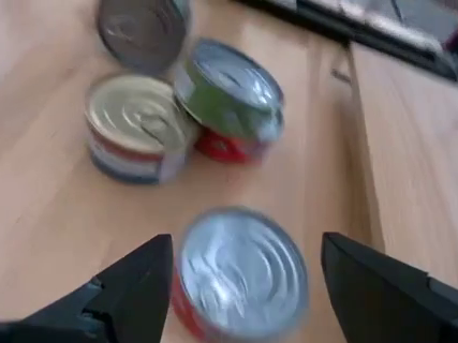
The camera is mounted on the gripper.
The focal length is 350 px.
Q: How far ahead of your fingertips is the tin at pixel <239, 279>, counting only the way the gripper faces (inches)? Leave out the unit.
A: 3.3
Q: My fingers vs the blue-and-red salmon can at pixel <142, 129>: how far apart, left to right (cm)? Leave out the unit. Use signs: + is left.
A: 5.7
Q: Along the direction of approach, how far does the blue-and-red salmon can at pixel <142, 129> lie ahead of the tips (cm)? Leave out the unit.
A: 15.5
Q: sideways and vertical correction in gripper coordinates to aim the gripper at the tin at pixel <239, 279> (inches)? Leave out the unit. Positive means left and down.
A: (-0.4, 2.7)
